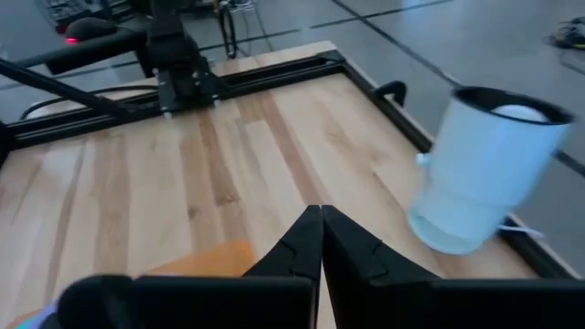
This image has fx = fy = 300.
1. From the camera's view, the black frame rail at (33, 132) is on which side of the white lamp at (505, 127): right or left?
left
2. Which is nearer the left edge of the frame, the white lamp at (505, 127) or the black frame rail at (33, 132)?
the black frame rail
3. If depth keying removed only the more distant of the black frame rail at (33, 132) and the white lamp at (505, 127), would the white lamp at (505, 127) disappear from the picture?
no
